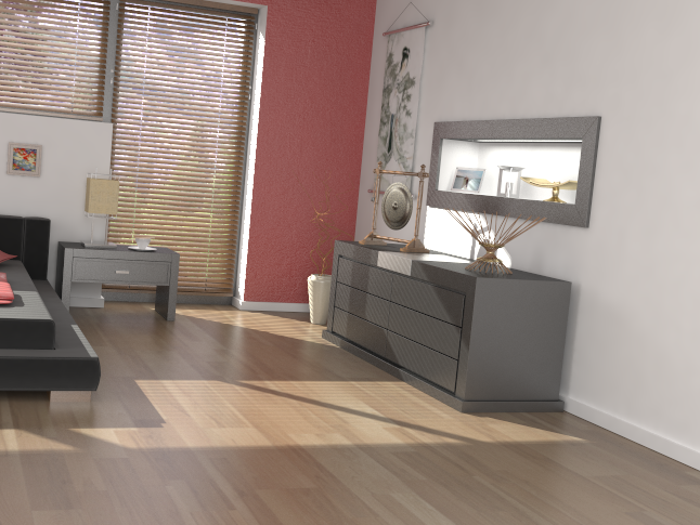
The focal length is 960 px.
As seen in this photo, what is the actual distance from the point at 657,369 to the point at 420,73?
276 cm

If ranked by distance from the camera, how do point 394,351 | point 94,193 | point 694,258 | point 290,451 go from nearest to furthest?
point 290,451 → point 694,258 → point 394,351 → point 94,193

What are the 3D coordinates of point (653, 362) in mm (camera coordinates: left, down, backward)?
(-1252, 411, -4028)

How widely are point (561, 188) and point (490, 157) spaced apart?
37.2 inches

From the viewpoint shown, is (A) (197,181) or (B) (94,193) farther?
(A) (197,181)

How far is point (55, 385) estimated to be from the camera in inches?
148

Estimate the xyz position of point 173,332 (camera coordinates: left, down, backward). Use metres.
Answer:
(1.03, 0.41, -5.57)

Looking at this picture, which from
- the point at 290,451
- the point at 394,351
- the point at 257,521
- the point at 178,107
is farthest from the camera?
the point at 178,107

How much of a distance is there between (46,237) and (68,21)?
149cm

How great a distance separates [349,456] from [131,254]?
2.81 m

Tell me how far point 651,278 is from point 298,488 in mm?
1859

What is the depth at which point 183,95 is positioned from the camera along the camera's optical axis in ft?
21.5

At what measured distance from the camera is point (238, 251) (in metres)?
6.86

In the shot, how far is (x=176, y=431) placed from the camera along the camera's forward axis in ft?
11.7

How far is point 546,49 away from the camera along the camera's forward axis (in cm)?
485

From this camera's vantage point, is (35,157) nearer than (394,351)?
No

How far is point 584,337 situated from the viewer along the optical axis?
446cm

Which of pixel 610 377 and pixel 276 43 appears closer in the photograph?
pixel 610 377

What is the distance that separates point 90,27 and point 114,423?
3538 millimetres

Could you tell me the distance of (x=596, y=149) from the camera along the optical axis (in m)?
4.43

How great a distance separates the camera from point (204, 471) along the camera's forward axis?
3131mm

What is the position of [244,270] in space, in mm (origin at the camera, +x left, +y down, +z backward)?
(742, 53, -6713)

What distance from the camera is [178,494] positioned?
9.49 feet
